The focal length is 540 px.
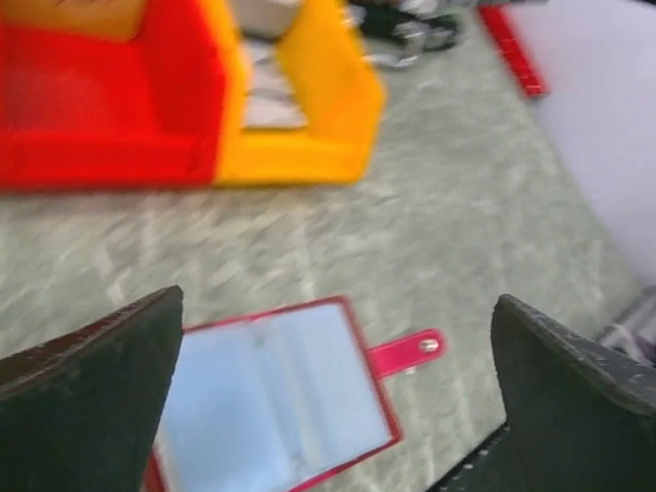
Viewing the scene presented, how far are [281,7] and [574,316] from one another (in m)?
0.405

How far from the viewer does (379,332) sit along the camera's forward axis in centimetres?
38.5

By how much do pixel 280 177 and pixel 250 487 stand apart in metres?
0.185

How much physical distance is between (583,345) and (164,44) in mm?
317

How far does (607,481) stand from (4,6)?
1.226ft

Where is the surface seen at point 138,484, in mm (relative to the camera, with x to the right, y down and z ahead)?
(-42, 54, 123)

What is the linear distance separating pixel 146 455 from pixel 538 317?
0.095 metres

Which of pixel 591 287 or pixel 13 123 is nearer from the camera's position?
pixel 13 123

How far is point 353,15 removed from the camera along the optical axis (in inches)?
19.15

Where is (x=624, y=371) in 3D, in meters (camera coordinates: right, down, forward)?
(0.050, 0.021, 0.088)

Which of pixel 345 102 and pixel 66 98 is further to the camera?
pixel 345 102

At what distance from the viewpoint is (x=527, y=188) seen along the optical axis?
23.64 inches

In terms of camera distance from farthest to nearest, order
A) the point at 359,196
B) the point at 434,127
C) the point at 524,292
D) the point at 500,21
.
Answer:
the point at 500,21
the point at 434,127
the point at 524,292
the point at 359,196

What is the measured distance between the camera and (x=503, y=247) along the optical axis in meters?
0.522

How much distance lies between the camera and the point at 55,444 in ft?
0.293

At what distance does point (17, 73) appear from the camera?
1.030ft

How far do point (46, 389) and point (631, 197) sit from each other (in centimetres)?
73.7

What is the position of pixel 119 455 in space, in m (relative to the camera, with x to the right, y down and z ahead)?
(-0.043, 0.043, 0.113)

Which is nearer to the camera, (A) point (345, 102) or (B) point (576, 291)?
(A) point (345, 102)

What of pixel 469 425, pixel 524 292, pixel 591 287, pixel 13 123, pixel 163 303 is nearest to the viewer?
pixel 163 303

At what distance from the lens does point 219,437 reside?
28.7cm

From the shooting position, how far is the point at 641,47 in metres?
0.629

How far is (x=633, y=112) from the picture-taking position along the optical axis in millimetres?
651
